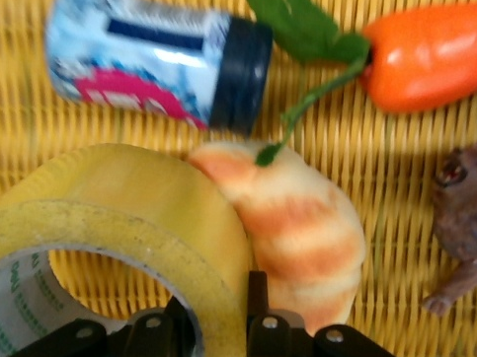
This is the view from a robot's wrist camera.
Let's figure out how wide the small bottle is. Measure in centimeters. Digits only.
4.0
Pick the farther one: the small bottle or the croissant.
croissant
Next: overall length of the small bottle. Measure in centimeters. Digits only.
7.8
